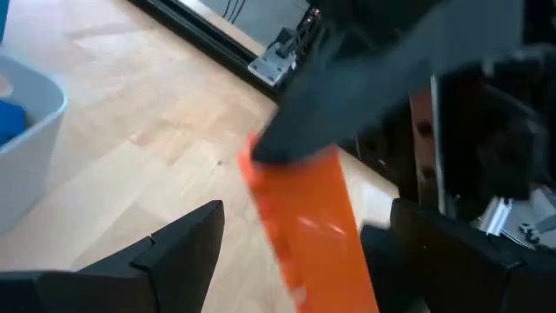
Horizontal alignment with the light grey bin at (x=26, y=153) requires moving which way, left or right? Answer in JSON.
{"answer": "left"}
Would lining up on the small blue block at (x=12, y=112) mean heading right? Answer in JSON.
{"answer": false}
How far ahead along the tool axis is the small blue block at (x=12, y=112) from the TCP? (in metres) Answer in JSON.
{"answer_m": 0.064}
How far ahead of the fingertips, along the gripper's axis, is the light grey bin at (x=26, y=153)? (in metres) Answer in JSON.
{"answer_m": 0.030}
